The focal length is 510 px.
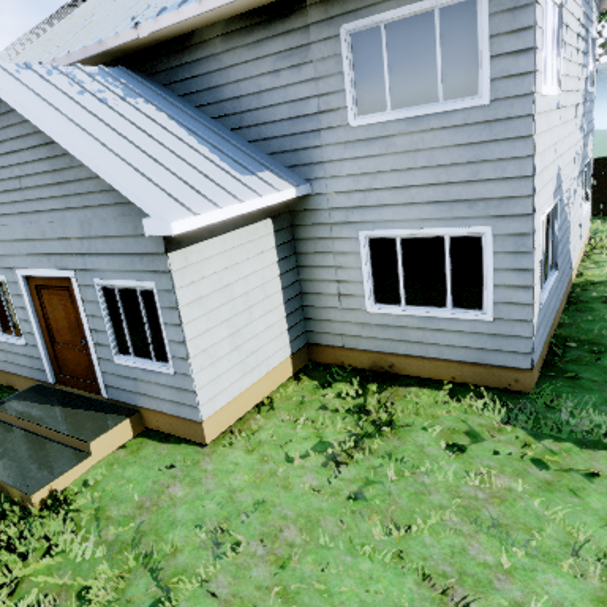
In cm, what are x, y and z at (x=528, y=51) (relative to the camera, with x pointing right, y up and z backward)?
(270, 306, -639)

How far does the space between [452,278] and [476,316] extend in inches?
25.9

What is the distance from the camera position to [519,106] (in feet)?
21.7

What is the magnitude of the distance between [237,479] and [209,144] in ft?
16.8

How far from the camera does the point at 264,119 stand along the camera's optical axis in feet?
27.8

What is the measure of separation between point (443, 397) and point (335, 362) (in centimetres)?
212

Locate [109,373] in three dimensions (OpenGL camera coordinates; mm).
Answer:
(-3190, -1151, -8045)

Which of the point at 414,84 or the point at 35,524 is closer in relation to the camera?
the point at 35,524

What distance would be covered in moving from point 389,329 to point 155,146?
472 cm

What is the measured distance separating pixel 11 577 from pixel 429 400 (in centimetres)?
590

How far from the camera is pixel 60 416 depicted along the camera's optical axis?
26.4 ft

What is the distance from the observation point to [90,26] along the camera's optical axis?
408 inches

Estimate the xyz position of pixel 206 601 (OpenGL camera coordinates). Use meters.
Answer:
(-0.96, -2.89, -4.85)

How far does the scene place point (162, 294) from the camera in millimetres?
6750

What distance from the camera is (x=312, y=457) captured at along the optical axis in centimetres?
683

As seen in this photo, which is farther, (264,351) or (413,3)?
(264,351)

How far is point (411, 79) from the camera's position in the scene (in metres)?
7.20

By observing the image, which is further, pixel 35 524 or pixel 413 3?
pixel 413 3

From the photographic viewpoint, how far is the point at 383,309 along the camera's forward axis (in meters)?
8.54

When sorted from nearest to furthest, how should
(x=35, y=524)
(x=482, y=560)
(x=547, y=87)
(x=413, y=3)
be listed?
1. (x=482, y=560)
2. (x=35, y=524)
3. (x=413, y=3)
4. (x=547, y=87)

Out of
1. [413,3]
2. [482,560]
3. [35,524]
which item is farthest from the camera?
[413,3]

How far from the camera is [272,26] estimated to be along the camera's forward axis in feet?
25.9

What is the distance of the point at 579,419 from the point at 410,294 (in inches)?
112
